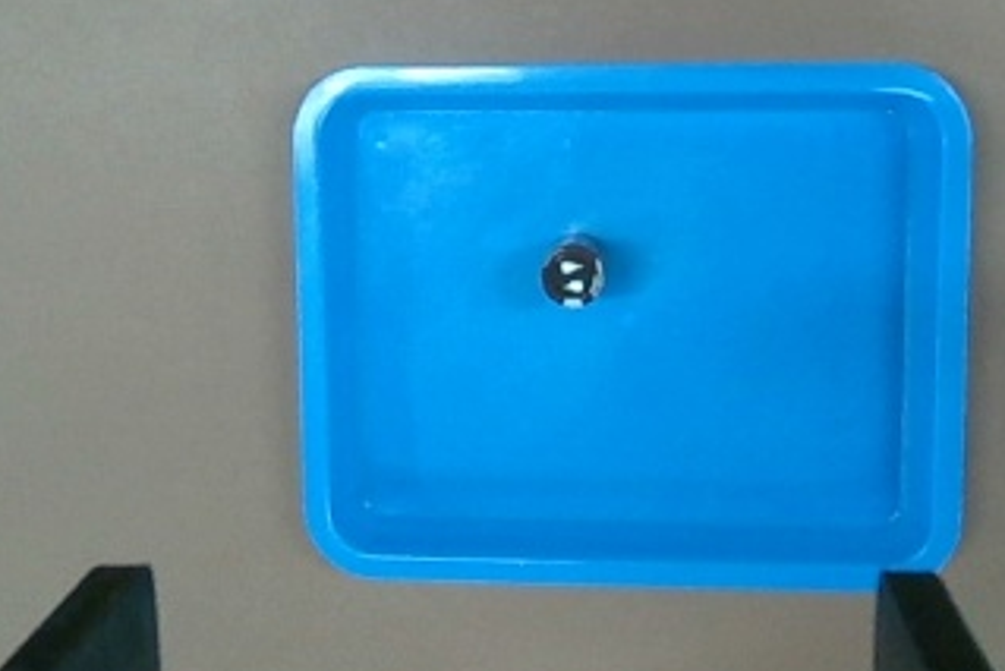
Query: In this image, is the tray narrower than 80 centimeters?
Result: yes
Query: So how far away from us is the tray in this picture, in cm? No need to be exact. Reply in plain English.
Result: The tray appears at a camera distance of 64 centimeters.
